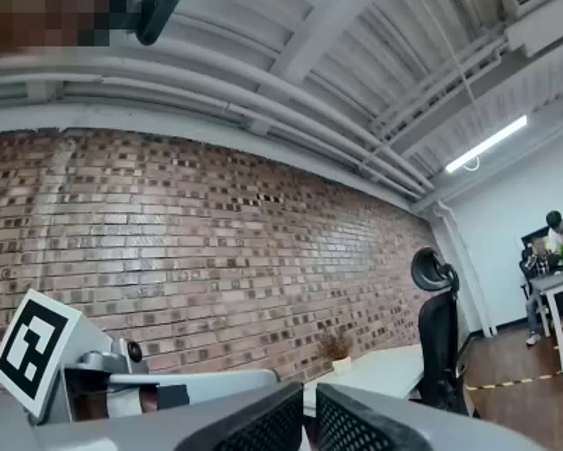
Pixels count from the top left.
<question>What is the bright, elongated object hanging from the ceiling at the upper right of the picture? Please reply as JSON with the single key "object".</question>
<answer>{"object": "ceiling light"}</answer>
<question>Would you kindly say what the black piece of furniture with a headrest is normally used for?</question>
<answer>It is normally used for sitting on, such as while working at a desk.</answer>
<question>From the camera's point of view, is the chair located at [435, 337] more than 0.9 m away? Write 1 for yes and 0 for no.</question>
<answer>0</answer>
<question>What's the camera-distance offset of the point at [466, 263] beyond the point at [396, 278]? Report lengths in m. Leave out the unit.</question>
<answer>0.78</answer>
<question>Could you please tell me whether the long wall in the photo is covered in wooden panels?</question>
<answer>No, it's brick.</answer>
<question>How far do you reckon the chair located at [435, 337] is from the point at [469, 200]? Report lengths in m. Leave out the unit.</question>
<answer>3.60</answer>
